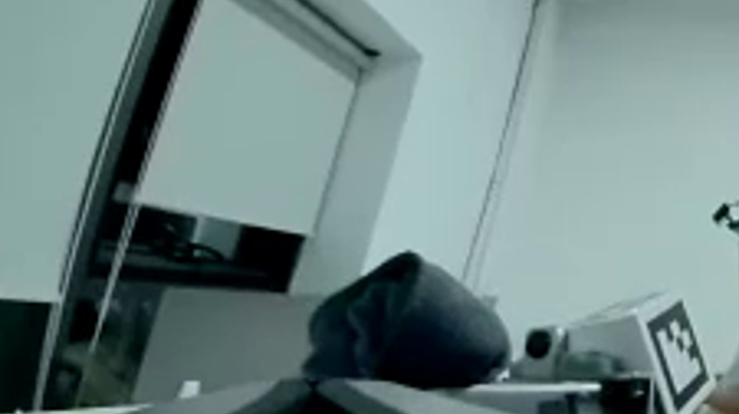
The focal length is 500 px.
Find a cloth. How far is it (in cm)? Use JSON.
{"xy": [405, 320], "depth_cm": 20.8}
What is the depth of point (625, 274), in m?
2.009
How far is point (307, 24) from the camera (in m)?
1.338
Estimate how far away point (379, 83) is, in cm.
155.1
